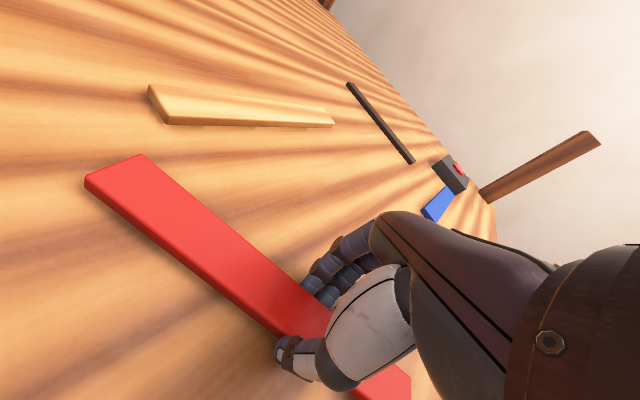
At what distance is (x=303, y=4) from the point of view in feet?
2.420

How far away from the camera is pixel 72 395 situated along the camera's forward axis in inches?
3.16

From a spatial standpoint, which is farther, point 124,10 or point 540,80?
point 540,80

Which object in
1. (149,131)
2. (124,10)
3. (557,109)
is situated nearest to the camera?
(149,131)

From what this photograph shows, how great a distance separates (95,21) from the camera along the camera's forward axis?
177 millimetres

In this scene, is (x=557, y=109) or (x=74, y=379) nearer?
(x=74, y=379)

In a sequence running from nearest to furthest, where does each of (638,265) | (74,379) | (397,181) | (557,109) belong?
1. (638,265)
2. (74,379)
3. (397,181)
4. (557,109)

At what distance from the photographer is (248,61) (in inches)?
11.63

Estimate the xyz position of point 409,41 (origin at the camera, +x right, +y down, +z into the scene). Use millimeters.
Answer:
(453, -802, 1224)

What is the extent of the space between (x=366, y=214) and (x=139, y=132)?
21.0cm

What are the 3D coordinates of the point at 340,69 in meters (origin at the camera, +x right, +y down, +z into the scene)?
(0.048, -0.307, 0.570)

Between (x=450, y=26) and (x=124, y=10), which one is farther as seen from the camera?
(x=450, y=26)

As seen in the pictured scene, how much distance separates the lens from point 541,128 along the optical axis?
102.9 cm

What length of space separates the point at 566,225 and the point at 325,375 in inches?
57.14

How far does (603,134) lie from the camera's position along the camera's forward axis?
3.073 ft

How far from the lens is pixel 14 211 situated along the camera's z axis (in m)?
0.096

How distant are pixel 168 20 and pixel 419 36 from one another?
1315 millimetres

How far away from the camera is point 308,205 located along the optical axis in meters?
0.213

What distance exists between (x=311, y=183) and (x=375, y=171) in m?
0.151

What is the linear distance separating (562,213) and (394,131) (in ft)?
3.392

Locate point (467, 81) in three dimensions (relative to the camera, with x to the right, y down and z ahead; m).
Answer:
(0.690, -0.554, 1.132)

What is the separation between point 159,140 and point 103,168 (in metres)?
0.046

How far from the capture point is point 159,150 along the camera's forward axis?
151 millimetres
